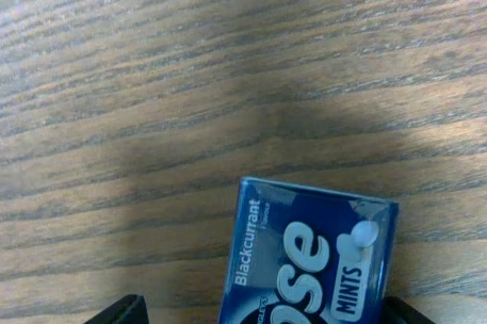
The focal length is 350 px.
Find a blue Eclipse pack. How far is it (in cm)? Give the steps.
Pixel: (312, 232)
Edges: (226, 279), (380, 305)
Apparent size = √((380 - 226)² + (305 - 279)²) = 156 px
Real size ≈ 3.5 cm
Depth = focal length × real size / apparent size = 350 × 3.5 / 156 = 7.9 cm
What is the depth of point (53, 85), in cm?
11.9
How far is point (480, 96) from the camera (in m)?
0.097
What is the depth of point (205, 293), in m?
0.105
